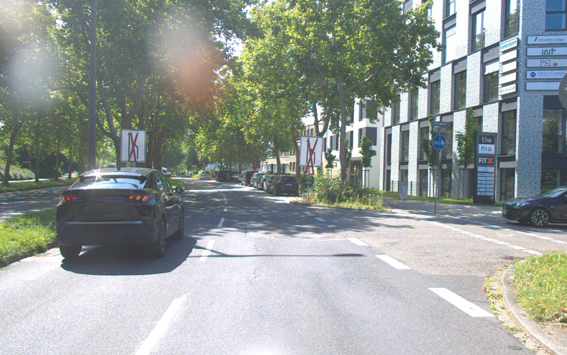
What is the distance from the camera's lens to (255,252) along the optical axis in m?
10.2

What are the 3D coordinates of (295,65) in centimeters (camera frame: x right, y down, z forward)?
(77, -688, 3290)

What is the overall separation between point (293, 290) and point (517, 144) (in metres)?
29.0

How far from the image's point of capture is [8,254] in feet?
30.1

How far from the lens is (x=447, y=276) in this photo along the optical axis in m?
7.99

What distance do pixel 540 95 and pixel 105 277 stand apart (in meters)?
30.8

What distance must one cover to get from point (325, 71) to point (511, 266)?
77.2ft

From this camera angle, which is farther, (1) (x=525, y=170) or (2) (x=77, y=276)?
(1) (x=525, y=170)

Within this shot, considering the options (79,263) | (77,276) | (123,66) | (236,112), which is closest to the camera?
(77,276)

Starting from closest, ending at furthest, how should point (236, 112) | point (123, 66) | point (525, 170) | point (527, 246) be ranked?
point (527, 246) → point (123, 66) → point (525, 170) → point (236, 112)

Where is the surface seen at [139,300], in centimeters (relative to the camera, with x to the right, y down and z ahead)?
(-177, 144, 623)

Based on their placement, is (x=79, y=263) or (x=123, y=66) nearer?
(x=79, y=263)

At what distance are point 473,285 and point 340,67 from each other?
868 inches

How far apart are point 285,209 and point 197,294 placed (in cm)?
1632

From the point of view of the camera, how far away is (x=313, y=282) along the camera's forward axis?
7496 millimetres

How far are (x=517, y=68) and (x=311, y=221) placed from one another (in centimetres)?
2167

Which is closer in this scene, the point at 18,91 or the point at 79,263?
the point at 79,263

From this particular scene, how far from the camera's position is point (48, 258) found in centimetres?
857

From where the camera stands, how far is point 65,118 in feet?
196

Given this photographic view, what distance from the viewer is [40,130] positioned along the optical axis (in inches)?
2307

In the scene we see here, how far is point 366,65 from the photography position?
29.4 m

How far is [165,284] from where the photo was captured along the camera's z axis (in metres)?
7.14

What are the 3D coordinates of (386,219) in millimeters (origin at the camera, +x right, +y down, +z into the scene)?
(3648, 1421, 18087)
